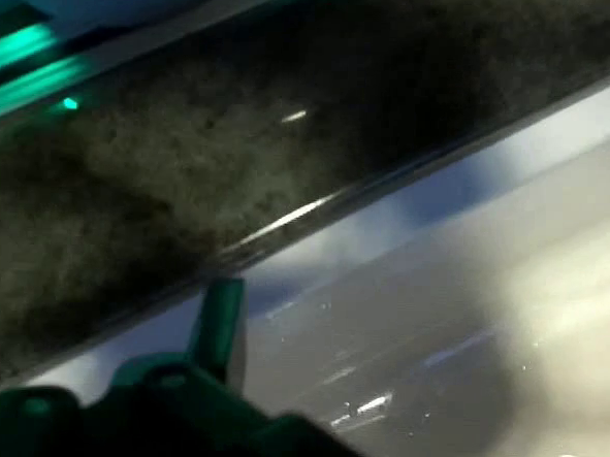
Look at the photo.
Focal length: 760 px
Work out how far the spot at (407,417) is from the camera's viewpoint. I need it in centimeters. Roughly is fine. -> 47 cm
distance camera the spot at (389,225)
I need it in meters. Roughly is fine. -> 0.27 m
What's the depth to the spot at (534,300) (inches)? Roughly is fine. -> 19 in
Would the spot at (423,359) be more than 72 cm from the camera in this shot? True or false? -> false
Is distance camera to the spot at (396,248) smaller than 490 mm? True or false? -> true
